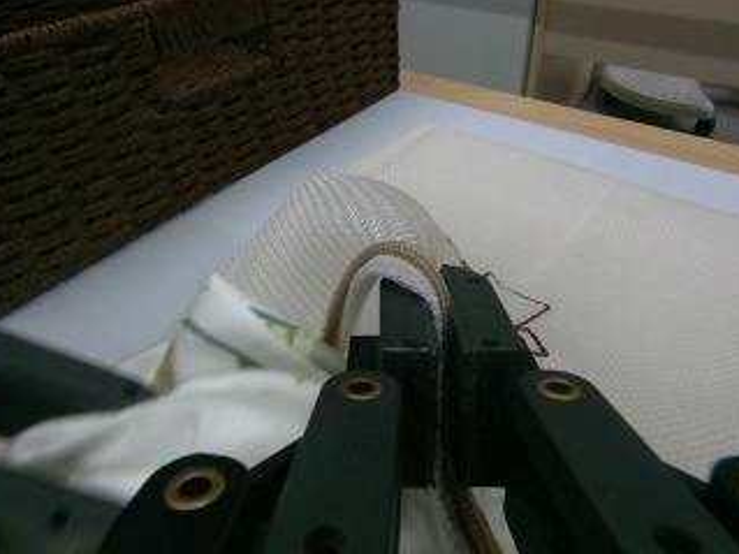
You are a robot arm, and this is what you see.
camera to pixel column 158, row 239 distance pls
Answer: 12.1 inches
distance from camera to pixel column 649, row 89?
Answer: 61.7 inches
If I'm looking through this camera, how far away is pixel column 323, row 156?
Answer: 14.6 inches
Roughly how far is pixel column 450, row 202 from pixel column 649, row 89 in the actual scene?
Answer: 63.6 inches
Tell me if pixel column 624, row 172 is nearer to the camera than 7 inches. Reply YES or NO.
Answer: NO
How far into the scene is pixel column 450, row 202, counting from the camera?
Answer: 12.2 inches
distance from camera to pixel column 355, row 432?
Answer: 2.4 inches
